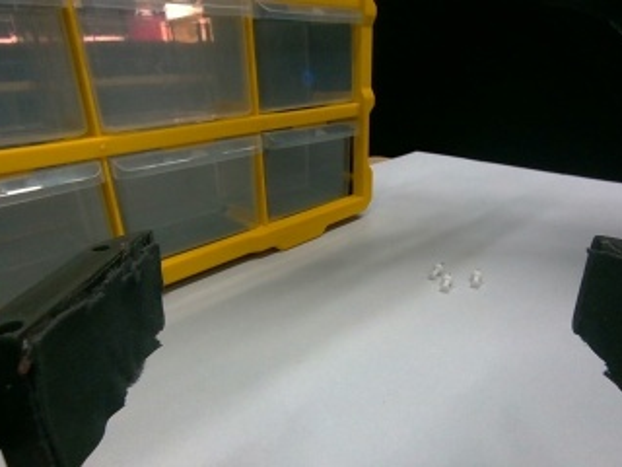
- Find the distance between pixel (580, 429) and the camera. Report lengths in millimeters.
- 197 millimeters.
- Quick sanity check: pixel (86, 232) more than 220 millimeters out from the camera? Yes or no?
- yes
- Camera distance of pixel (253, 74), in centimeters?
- Roughly 32.9 centimeters.
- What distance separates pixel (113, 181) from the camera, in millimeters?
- 281 millimeters.
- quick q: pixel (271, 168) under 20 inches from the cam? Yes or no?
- yes
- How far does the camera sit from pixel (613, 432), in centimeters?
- Maybe 19.4 centimeters.
